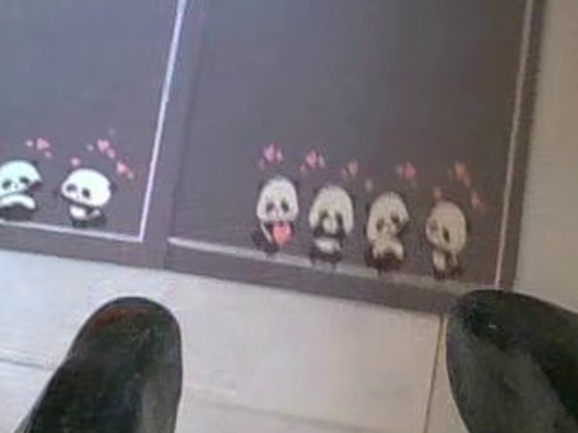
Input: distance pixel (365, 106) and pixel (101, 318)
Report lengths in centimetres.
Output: 61.5
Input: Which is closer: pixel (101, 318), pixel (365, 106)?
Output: pixel (101, 318)
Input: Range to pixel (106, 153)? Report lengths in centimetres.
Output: 67.3
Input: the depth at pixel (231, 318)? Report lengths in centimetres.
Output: 64.5
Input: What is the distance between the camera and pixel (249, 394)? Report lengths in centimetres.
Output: 63.2
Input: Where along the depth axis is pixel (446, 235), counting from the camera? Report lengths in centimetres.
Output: 66.3
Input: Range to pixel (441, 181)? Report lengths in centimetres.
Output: 67.3
